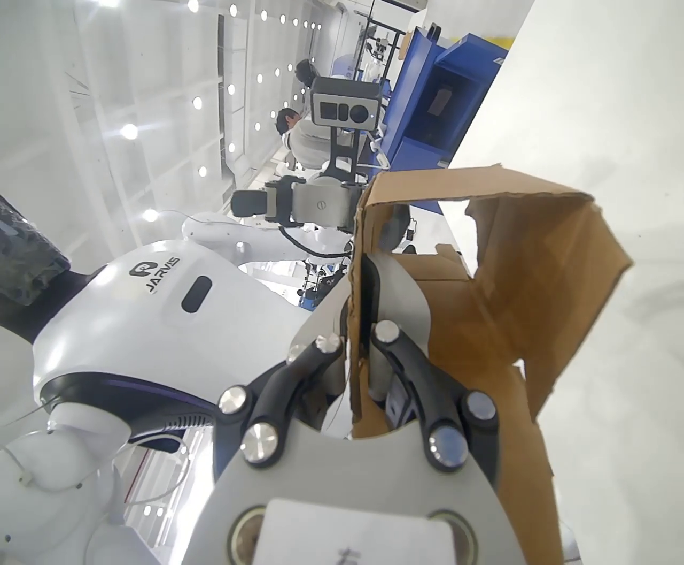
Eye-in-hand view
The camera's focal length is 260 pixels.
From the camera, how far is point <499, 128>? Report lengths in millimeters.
537 mm
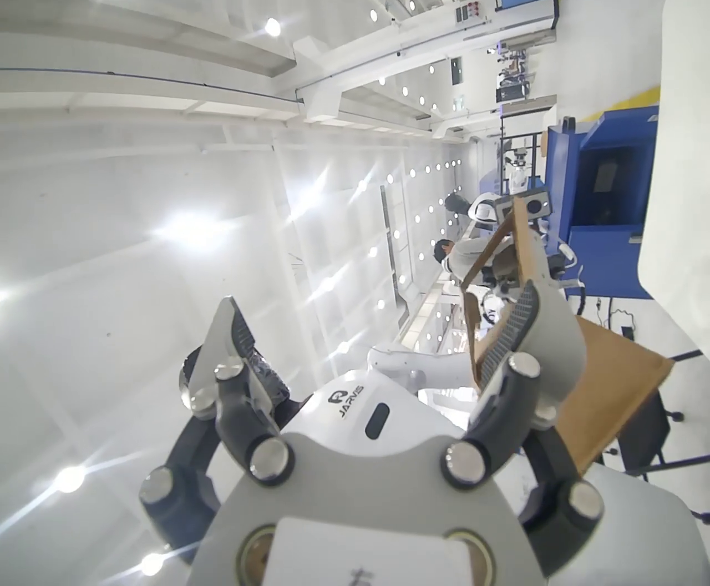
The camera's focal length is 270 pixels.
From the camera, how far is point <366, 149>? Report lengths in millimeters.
6109 mm
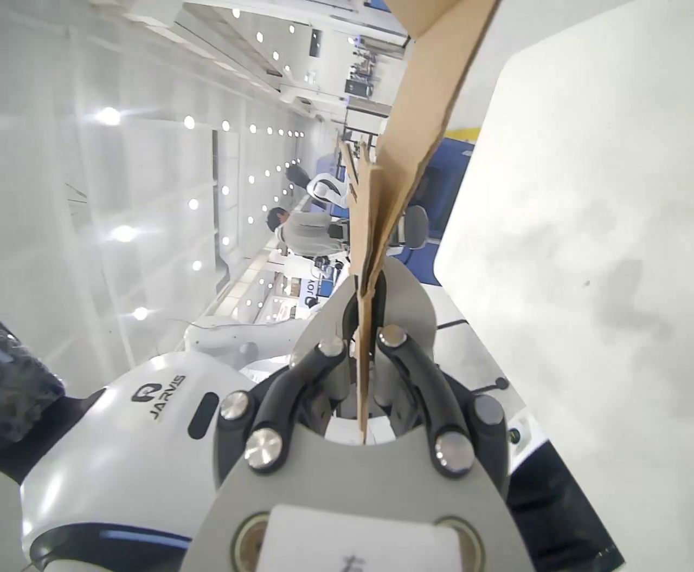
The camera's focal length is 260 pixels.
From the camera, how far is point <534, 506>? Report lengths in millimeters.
675 mm
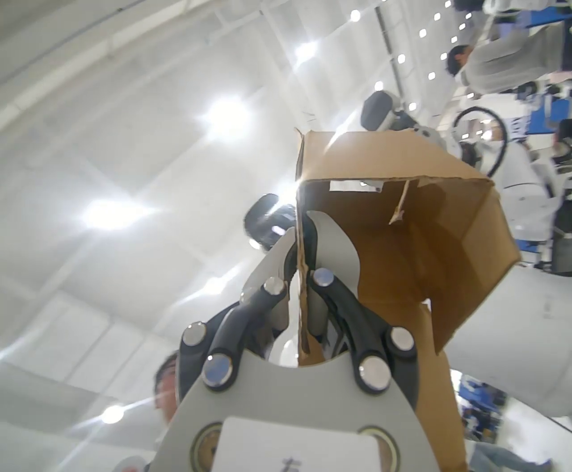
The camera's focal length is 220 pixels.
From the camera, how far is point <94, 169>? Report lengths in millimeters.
3160 mm
